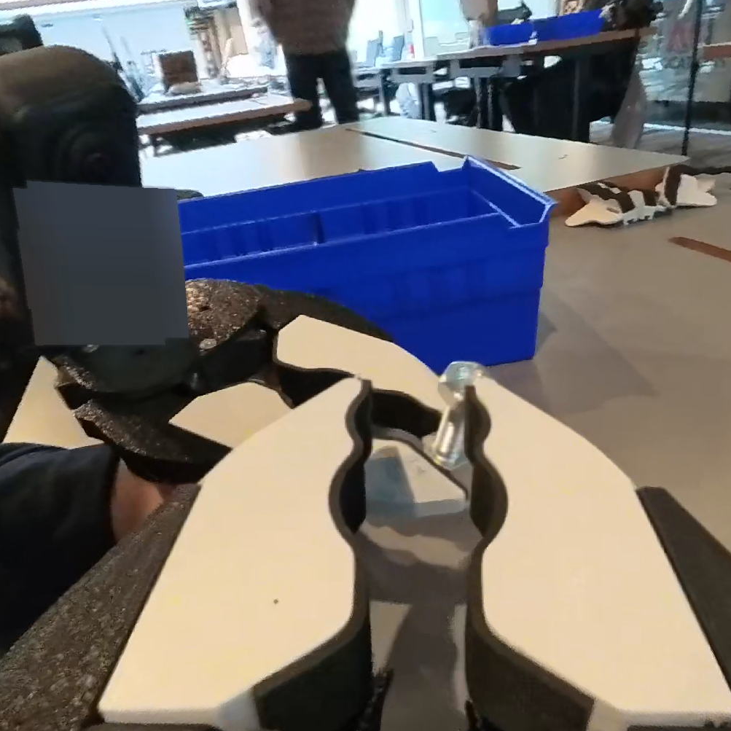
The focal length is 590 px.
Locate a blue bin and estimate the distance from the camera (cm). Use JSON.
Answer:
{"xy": [400, 264], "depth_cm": 35.1}

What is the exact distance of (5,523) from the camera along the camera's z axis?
0.25 m

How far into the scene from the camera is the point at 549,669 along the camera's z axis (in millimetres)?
60

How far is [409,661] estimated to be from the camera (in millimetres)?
204

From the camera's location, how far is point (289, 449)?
102 millimetres

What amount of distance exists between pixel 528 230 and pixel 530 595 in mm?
306

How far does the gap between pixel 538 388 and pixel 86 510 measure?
0.837ft

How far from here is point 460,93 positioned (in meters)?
4.58

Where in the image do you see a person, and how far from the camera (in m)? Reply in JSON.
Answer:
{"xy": [309, 38], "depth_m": 3.356}

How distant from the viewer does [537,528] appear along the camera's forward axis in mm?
81

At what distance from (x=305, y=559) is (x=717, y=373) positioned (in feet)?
1.14

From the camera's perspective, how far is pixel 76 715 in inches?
2.38

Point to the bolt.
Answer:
[455,420]

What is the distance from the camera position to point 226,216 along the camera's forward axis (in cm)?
52.1

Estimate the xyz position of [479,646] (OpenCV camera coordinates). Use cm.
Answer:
(1.4, 3.4, 6.6)

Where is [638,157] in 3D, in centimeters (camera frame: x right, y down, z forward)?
(36.6, -26.8, 78.3)
